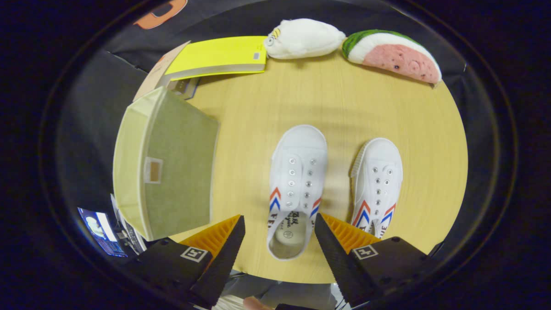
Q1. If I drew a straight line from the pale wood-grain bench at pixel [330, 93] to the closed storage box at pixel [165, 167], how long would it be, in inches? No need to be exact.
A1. 13in

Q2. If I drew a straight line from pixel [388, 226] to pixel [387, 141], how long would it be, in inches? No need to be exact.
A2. 7in

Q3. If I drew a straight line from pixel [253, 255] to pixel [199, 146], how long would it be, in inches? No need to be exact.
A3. 10in

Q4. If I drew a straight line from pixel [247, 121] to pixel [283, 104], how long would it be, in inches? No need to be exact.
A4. 3in

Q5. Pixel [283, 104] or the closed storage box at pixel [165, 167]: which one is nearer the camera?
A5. the closed storage box at pixel [165, 167]

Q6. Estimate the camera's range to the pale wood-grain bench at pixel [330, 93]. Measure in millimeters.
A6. 262mm

